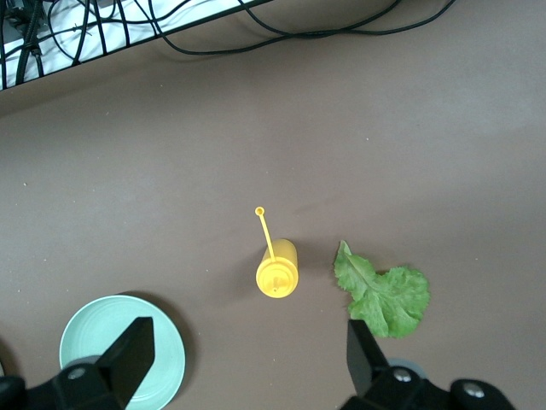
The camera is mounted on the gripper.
Query: After the yellow squeeze bottle at (x=277, y=269) and the green lettuce leaf at (x=391, y=301) trade places, the green lettuce leaf at (x=391, y=301) ends up on which side of where it started in the image, left or right?
A: right
B: left
Result: B
Query: If a text caption were centered exactly between the green lettuce leaf at (x=391, y=301) and the yellow squeeze bottle at (x=277, y=269), on which side of the caption would the yellow squeeze bottle at (x=277, y=269) be: right or left?
A: left
B: right
Result: A
